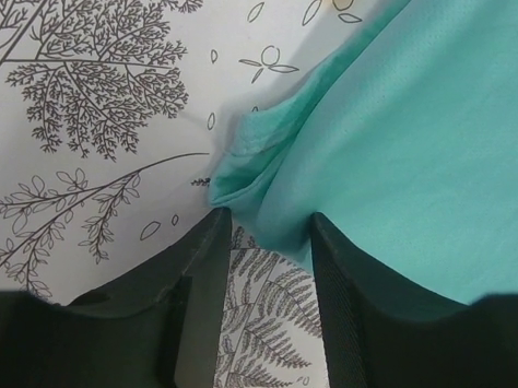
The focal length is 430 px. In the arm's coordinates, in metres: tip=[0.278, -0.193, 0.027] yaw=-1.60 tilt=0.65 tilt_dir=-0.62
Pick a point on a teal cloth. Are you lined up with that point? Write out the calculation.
Teal cloth: pixel (458, 137)
Where the gripper would land, going straight down: (267, 219)
Offset right in the picture ≈ 0.072 m
Offset up in the picture ≈ 0.024 m
Picture right, in the arm's axes = (cos(yaw), sin(yaw)) = (cos(-1.60), sin(-1.60)) = (-0.029, -1.000)
Picture up, in the arm's axes = (-sin(yaw), cos(yaw)) = (1.000, -0.029)
Move = offset right × picture right + offset up × picture up = 0.072 × (-0.029, -1.000) + 0.024 × (1.000, -0.029) = (0.022, -0.073) m
Goal = tip + move = (0.278, -0.193) + (0.022, -0.073) = (0.300, -0.266) m
Length of the move = √(0.022² + (-0.073)²) = 0.076 m
Lined up (within 0.02 m)? 0.076 ≥ 0.02, so no
